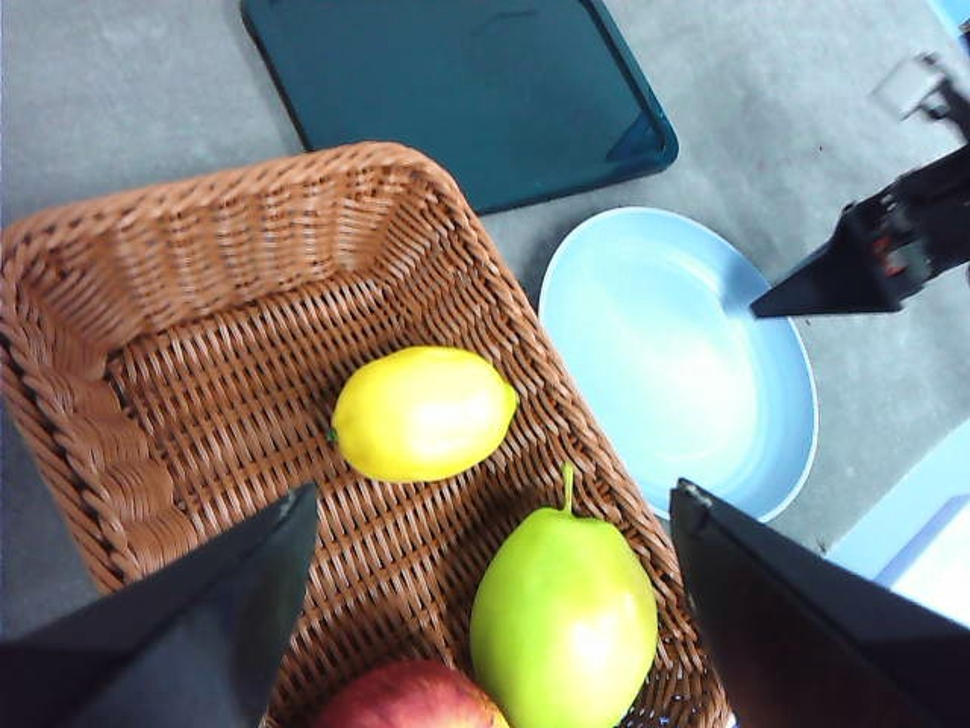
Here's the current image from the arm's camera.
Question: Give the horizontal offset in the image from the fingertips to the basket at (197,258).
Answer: That's 12.4 cm left.

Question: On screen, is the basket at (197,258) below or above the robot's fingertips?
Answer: In the picture, the basket at (197,258) is above the robot's fingertips.

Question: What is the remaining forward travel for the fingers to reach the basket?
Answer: Estimated 16.9 cm.

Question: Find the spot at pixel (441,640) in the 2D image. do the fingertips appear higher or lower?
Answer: The fingertips are higher in the 2D image.

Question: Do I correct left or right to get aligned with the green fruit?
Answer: Right for the green fruit.

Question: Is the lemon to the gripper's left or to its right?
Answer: I'd say left.

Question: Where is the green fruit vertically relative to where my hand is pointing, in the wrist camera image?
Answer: About 11.0 cm down.

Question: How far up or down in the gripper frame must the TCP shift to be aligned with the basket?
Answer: Move 1.3 cm up.

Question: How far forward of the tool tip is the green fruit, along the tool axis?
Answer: 9.5 cm in the pointing direction.

